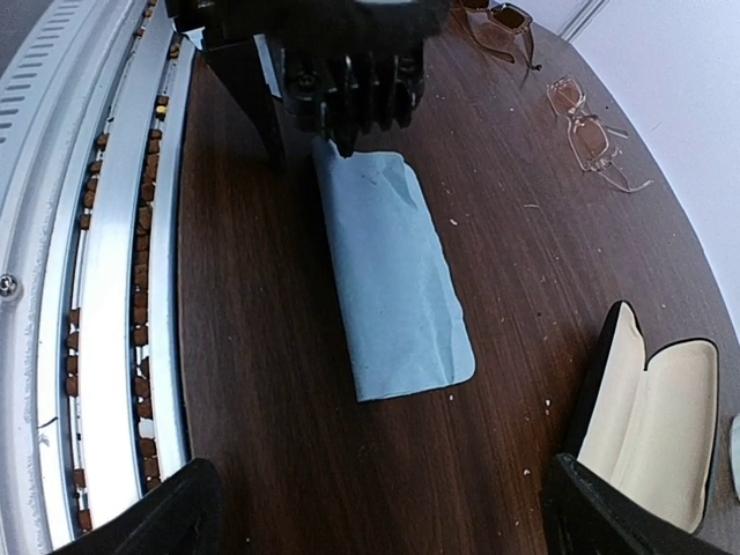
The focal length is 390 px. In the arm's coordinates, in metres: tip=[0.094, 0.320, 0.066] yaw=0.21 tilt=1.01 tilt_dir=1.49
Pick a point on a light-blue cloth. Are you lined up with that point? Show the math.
Light-blue cloth: at (401, 311)
Where the gripper would land if lowered vertically: (322, 483)
Offset right in the picture ≈ 0.034 m
Offset up in the picture ≈ 0.080 m
Picture right, in the arm's axes = (cos(yaw), sin(yaw)) = (cos(0.21), sin(0.21)) = (0.978, 0.208)
Picture up, in the arm's axes = (-sin(yaw), cos(yaw)) = (-0.208, 0.978)
Move = offset right · picture right + offset up · picture up = 0.034 · (0.978, 0.208) + 0.080 · (-0.208, 0.978) = (0.017, 0.085) m
New position = tip + move = (0.094, 0.320) + (0.017, 0.085) = (0.111, 0.405) m
Distance to move = √(0.017² + 0.085²) = 0.087 m
Lined up (within 0.02 m)? 0.087 ≥ 0.02, so no
